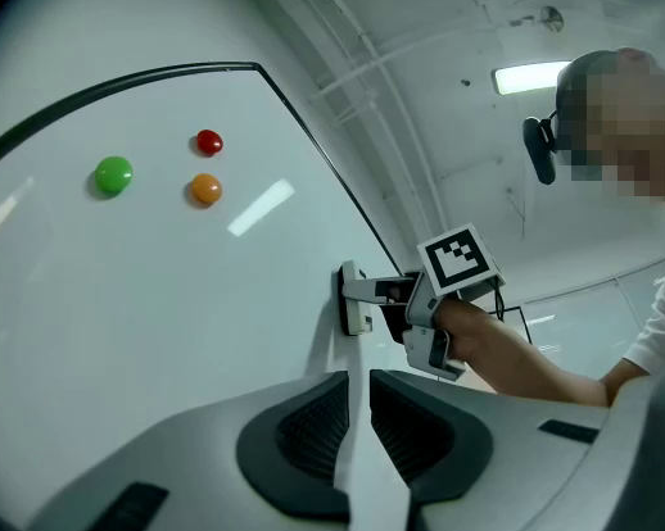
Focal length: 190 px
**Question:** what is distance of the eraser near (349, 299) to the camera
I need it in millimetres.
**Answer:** ~272 mm

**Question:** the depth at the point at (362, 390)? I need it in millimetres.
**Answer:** ~271 mm

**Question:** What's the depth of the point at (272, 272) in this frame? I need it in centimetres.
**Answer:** ~20.9 cm

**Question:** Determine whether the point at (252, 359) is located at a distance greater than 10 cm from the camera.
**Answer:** yes

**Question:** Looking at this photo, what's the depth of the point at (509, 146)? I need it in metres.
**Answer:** ~1.410 m

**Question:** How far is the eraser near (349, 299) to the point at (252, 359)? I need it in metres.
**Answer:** ~0.154 m

